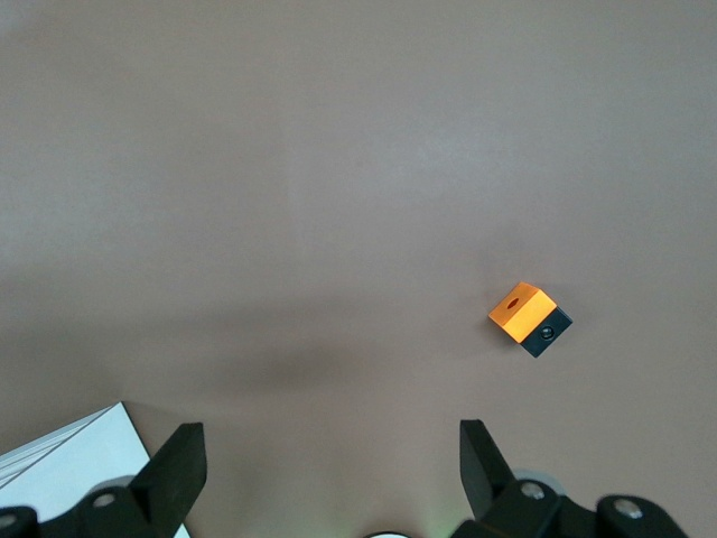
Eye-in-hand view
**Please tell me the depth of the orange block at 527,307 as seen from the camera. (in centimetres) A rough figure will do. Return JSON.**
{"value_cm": 57}

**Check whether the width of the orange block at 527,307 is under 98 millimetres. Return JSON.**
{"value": true}

